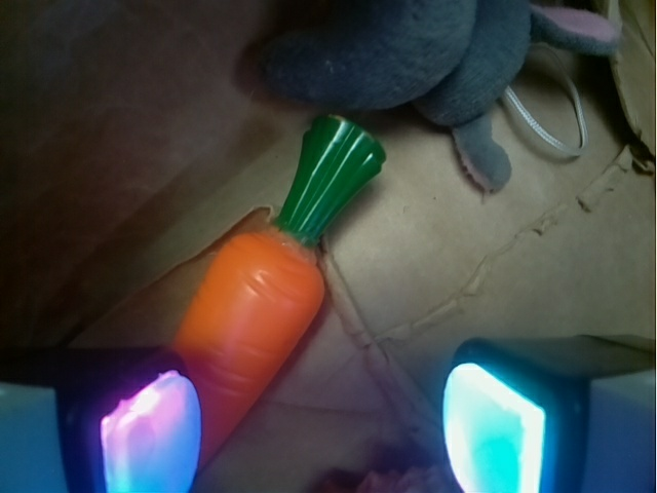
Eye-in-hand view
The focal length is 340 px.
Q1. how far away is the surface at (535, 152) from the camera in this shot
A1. 11 cm.

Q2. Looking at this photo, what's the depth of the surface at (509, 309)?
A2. 10 cm.

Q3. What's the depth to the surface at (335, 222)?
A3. 11 cm.

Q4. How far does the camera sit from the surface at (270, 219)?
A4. 11 cm.

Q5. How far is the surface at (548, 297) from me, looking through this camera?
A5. 10 cm.

